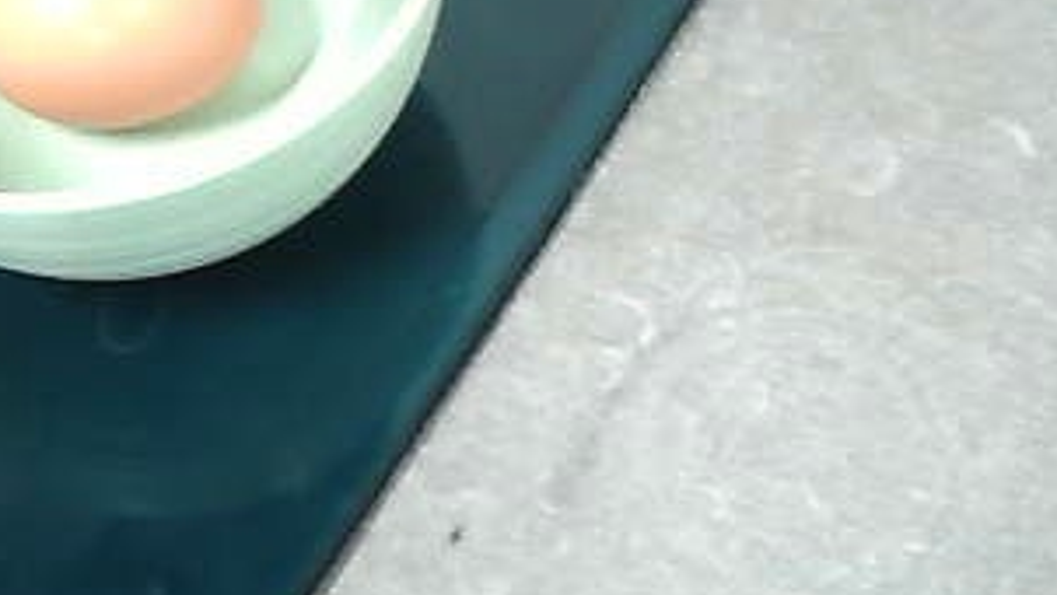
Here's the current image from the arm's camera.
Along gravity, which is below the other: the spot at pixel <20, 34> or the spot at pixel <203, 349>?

the spot at pixel <203, 349>

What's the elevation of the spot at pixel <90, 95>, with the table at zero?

about 0.030 metres

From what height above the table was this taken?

about 0.269 metres

